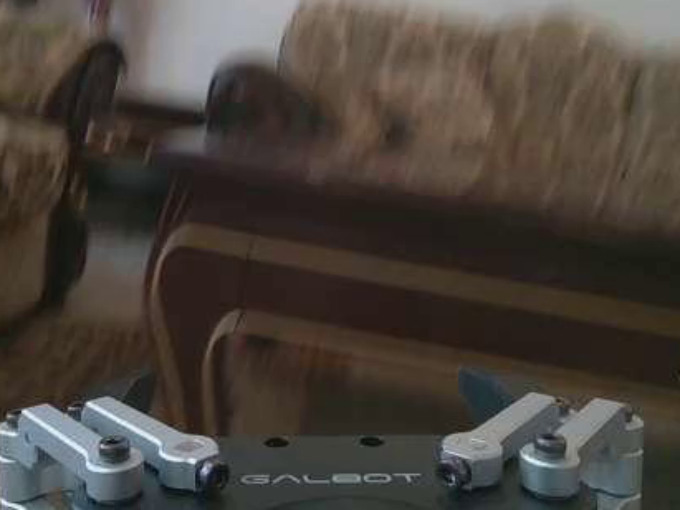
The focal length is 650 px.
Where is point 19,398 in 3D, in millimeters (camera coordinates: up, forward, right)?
(-242, 1053, -539)

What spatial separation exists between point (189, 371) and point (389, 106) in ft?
4.89

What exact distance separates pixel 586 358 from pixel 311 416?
0.58m

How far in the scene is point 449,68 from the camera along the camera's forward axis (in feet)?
7.35

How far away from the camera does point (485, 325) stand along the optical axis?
0.74 m

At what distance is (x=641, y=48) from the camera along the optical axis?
7.753ft

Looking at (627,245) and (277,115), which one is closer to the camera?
(627,245)

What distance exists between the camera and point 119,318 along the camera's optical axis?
148.1 cm

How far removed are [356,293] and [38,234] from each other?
834 mm

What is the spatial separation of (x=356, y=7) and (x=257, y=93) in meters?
0.72

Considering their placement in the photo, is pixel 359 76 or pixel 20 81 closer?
pixel 20 81

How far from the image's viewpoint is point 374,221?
710 mm

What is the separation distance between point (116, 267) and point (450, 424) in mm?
1026

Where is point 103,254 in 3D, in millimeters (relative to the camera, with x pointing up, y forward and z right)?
(2, 1876, -702)

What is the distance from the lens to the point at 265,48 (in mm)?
2533

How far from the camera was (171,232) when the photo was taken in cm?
73.3

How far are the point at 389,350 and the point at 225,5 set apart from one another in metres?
2.17

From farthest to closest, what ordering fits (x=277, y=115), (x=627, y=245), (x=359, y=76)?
1. (x=359, y=76)
2. (x=277, y=115)
3. (x=627, y=245)

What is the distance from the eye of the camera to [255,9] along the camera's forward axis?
100.42 inches

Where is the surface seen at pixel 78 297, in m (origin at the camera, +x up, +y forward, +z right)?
(-0.103, 1.528, -0.633)

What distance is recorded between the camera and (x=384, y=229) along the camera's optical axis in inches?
28.12

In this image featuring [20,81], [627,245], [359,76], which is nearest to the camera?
[627,245]

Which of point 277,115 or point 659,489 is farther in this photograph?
point 277,115
